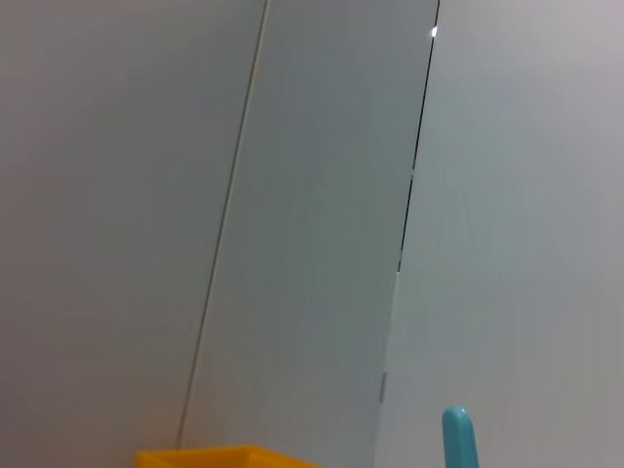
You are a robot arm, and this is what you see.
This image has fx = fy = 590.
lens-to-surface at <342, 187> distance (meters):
0.753
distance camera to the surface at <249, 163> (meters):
0.603
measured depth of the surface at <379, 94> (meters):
0.826
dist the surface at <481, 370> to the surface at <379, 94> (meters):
0.400
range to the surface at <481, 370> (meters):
0.793
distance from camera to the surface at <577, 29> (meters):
0.846
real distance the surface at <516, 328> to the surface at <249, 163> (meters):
0.426
